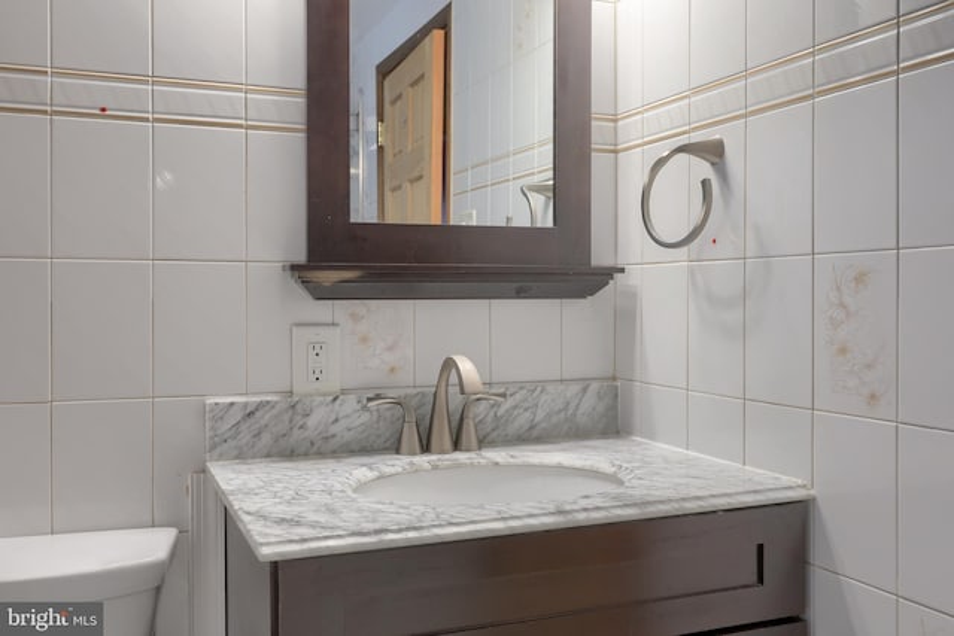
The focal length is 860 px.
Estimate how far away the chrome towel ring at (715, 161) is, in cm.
152.1
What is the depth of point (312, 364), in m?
1.628
